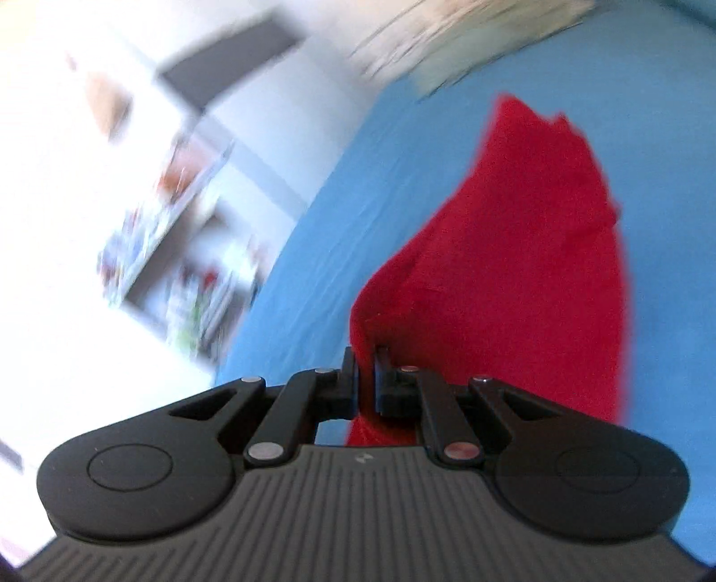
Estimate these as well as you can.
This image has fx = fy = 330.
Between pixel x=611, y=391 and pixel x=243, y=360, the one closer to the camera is pixel x=611, y=391.
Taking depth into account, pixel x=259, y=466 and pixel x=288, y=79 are 140.1 cm apart.
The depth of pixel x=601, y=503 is 3.6 cm.
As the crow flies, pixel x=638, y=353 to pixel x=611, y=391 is 5.0 cm.
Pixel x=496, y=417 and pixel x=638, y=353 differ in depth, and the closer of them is pixel x=496, y=417.
